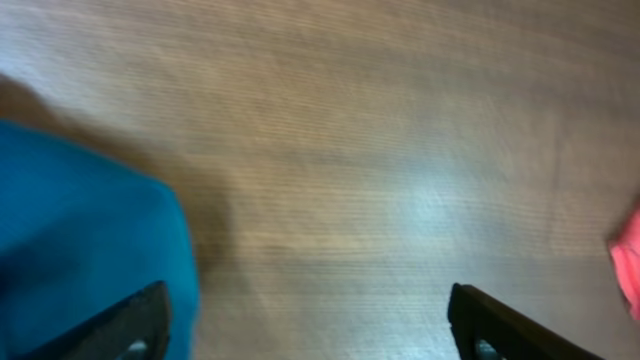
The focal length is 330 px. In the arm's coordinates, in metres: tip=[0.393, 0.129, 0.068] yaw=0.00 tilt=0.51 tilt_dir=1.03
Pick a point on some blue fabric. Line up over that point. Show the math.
Blue fabric: at (94, 234)
Going straight down, the gripper lands at: (275, 245)
Gap right in the image ≈ -0.082 m
Gap up in the image ≈ 0.009 m
Image right, in the arm's axes = (cos(yaw), sin(yaw)) = (cos(0.00), sin(0.00)) = (1.000, 0.000)
Image up, in the arm's axes = (-sin(yaw), cos(yaw)) = (0.000, 1.000)
Move = gap right · image right + gap up · image up = -0.082 · (1.000, 0.000) + 0.009 · (0.000, 1.000) = (-0.082, 0.009) m
New position = tip + move = (0.393, 0.129) + (-0.082, 0.009) = (0.311, 0.138) m
Length of the move = √((-0.082)² + 0.009²) = 0.082 m
Lined up before moving (within 0.02 m)? 0.082 ≥ 0.02, so no
